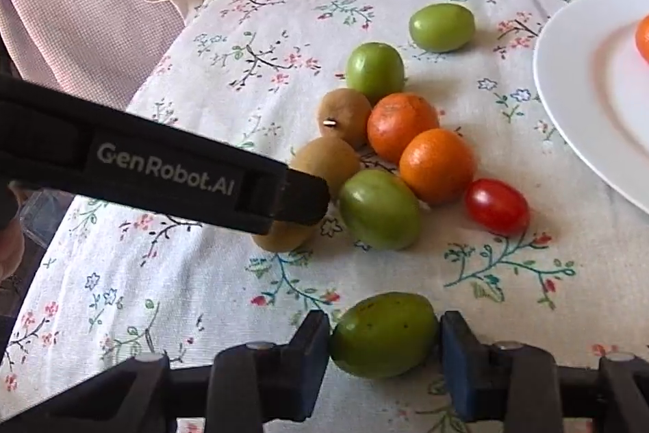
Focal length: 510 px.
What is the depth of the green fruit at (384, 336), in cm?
14.2
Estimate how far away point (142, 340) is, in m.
0.202
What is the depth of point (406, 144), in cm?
21.8
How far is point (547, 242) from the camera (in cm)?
19.0
